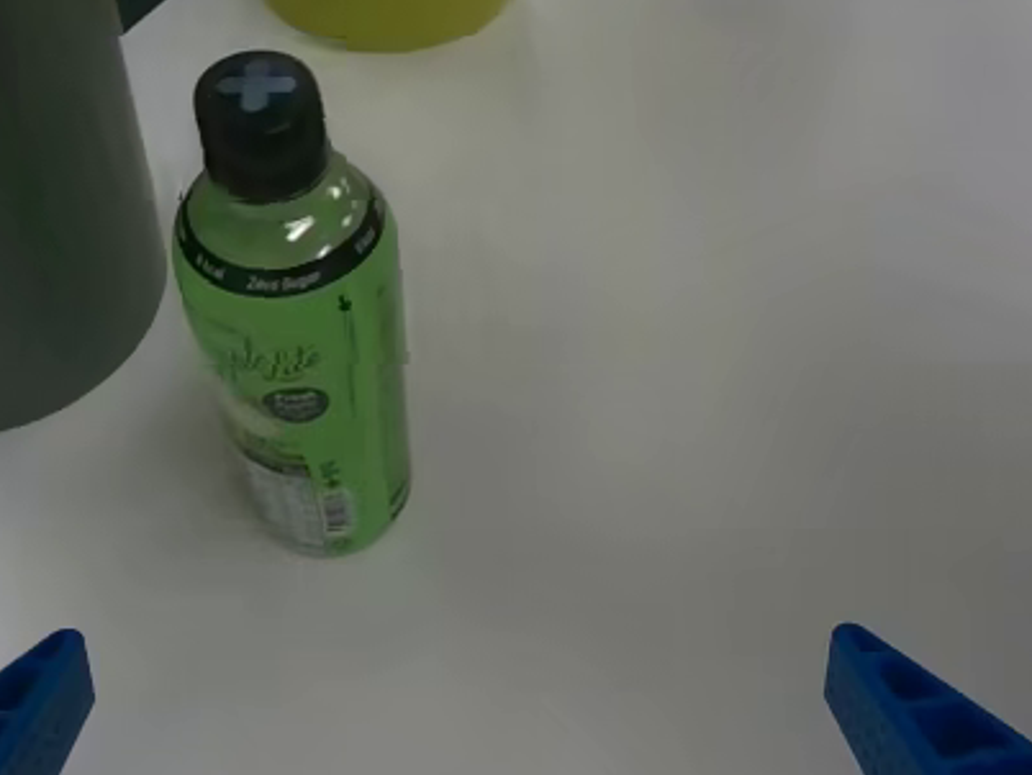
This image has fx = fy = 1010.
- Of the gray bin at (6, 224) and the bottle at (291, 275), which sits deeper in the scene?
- The gray bin.
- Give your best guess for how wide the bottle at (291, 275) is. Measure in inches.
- 2.3 inches.
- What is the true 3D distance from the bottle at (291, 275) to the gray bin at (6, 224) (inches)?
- 5.5 inches.
